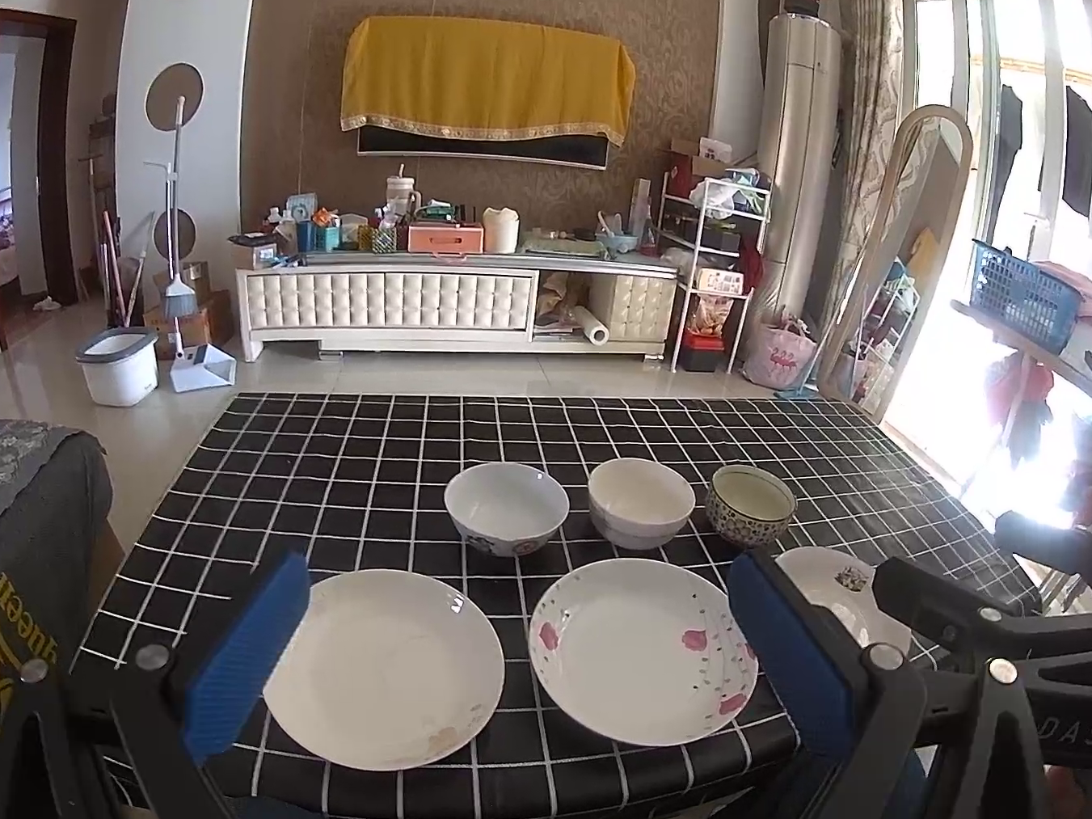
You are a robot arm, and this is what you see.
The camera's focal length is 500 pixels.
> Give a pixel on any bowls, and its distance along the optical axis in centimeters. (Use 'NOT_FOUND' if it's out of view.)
x=506, y=506, 50 cm
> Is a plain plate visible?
yes
